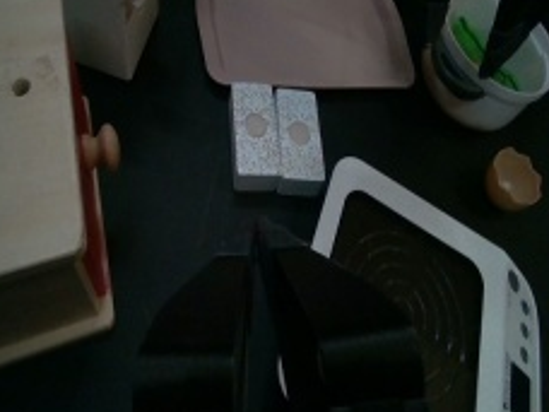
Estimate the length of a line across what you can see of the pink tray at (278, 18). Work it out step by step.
Actual size ≈ 24.6 cm
Edges: (198, 14), (400, 24)
Size in the image = √((400 − 198)² + (24 − 14)²) = 202 px
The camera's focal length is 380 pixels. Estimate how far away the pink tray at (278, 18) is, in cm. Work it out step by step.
Depth = focal length × actual size ÷ size in the image = 380 × 24.6 ÷ 202 = 46.3 cm
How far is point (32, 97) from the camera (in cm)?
20.4
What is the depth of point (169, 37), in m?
0.401
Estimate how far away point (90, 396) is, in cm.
25.9
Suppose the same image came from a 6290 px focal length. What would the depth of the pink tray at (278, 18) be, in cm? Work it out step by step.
Depth = focal length × actual size ÷ size in the image = 6290 × 24.6 ÷ 202 = 766.0 cm
